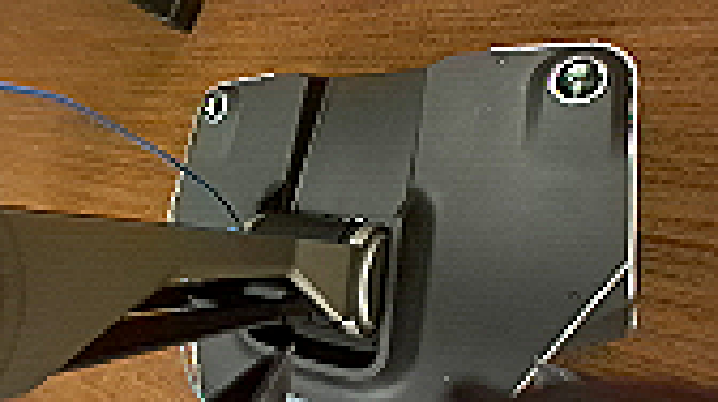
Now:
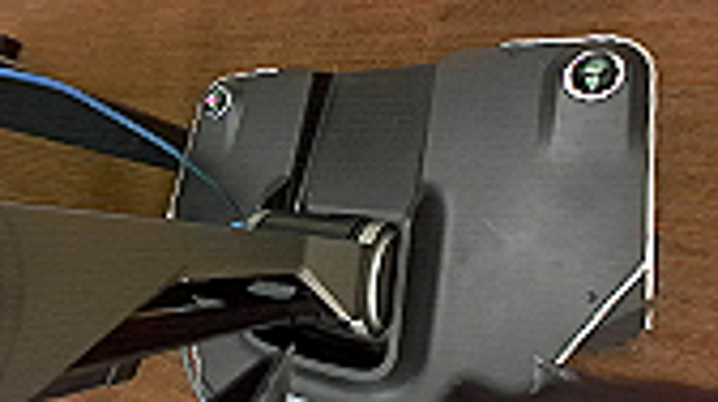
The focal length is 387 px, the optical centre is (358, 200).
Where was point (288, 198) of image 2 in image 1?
[284, 201]
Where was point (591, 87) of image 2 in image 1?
[575, 92]
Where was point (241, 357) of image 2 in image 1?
[238, 357]
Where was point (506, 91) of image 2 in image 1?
[494, 96]
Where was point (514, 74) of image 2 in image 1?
[502, 79]
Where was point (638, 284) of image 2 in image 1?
[621, 283]
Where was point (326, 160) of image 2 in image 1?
[321, 163]
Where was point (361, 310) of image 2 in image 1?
[352, 310]
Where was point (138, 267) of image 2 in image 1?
[133, 272]
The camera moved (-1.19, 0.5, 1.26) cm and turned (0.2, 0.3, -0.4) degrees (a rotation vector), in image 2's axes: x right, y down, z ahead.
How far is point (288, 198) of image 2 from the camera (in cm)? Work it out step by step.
Match in image 1: (284, 201)
Lens distortion: small
Without the rotation = (284, 201) rotated by (-0.2, -0.3, 0.4) degrees = (282, 202)
Parallax in x = 282 − 288 = -6 px, too small to triangulate
Estimated depth ≈ 54.5 cm
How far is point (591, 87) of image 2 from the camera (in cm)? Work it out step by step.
Match in image 1: (575, 92)
Lens distortion: small
Without the rotation = (575, 92) rotated by (-0.2, -0.3, 0.4) degrees = (573, 95)
Parallax in x = 573 − 591 = -18 px
Pixels from centre = 573 − 358 = 215 px
Depth = (focal length × move right − pixels from centre × move ahead) ÷ parallax = (387 × (-1.19) − 215 × 1.26) ÷ (-18) = (-460.53 − 270.9) ÷ (-18) = -731.43 ÷ (-18) = 40.6 cm
